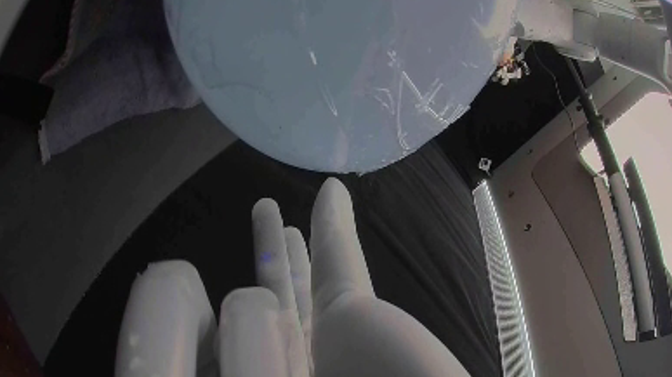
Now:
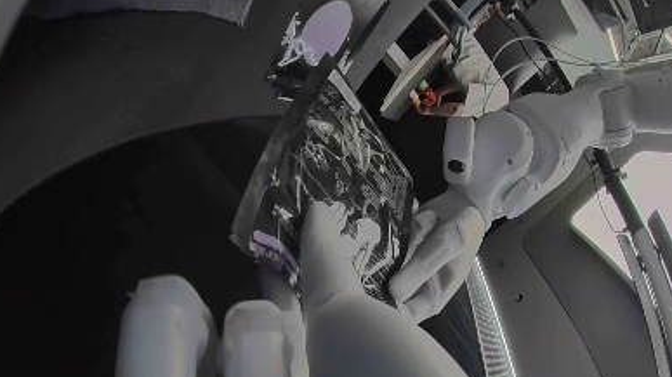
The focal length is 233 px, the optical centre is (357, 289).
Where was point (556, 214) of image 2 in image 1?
[565, 147]
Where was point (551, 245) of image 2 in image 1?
[559, 178]
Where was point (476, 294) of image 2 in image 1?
[486, 224]
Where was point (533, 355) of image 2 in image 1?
[538, 282]
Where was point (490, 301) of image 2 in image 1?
[499, 230]
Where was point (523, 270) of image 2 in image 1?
[531, 200]
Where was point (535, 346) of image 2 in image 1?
[540, 274]
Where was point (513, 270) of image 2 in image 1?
[521, 200]
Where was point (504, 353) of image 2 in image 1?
[511, 279]
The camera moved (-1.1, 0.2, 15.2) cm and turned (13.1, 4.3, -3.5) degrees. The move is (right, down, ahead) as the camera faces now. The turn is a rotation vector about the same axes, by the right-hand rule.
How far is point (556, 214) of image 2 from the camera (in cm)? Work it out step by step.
In image 1: (565, 147)
Lens distortion: too large to triangulate
Estimated depth ≈ 170.3 cm
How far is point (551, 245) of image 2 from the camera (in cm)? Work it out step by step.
In image 1: (559, 178)
Lens distortion: too large to triangulate
Estimated depth ≈ 162.0 cm
